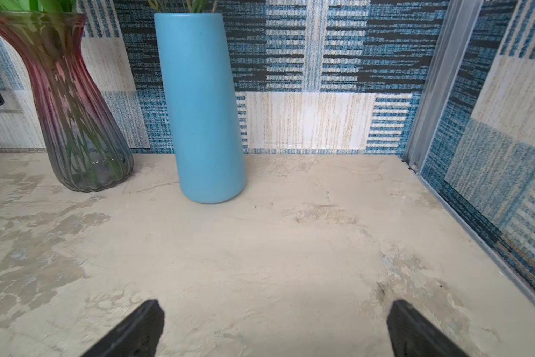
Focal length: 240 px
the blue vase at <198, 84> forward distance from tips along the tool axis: 22.8 centimeters
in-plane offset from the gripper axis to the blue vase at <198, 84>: 9.1 centimeters left / 6.0 centimeters up
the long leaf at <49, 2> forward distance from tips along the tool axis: 25.9 centimeters
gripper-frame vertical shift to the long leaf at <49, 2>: 13.8 centimeters up
